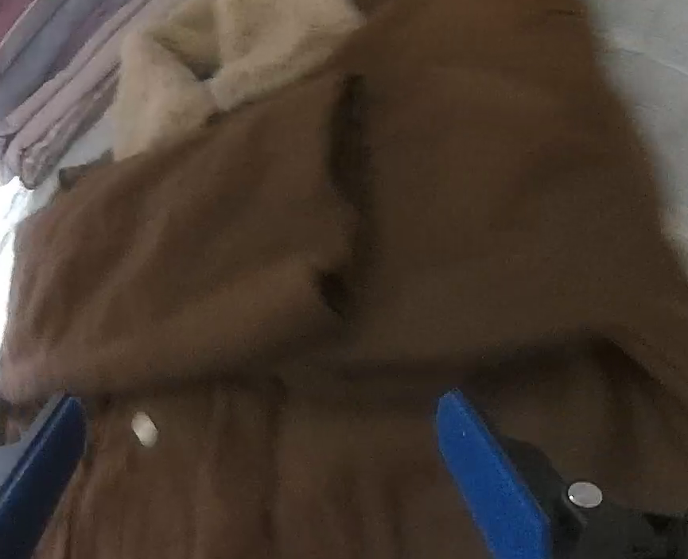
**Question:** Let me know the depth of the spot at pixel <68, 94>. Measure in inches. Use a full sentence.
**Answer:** Measured from the camera, the spot at pixel <68, 94> is 24.1 in away.

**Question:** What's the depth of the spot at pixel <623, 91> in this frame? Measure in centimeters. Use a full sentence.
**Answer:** Along the camera's viewing axis, the spot at pixel <623, 91> is 19.8 cm out.

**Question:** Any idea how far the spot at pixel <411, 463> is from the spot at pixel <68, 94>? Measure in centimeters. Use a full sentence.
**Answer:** A string stretched from the spot at pixel <411, 463> to the spot at pixel <68, 94> would measure 70.0 cm.

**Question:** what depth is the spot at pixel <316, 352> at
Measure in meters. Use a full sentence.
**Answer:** The spot at pixel <316, 352> sits 0.236 m from the camera.

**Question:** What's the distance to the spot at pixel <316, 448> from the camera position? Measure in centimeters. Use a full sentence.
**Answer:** The spot at pixel <316, 448> has a depth from the camera of 22.0 cm.

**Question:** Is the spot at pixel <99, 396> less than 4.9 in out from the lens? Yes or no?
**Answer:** no

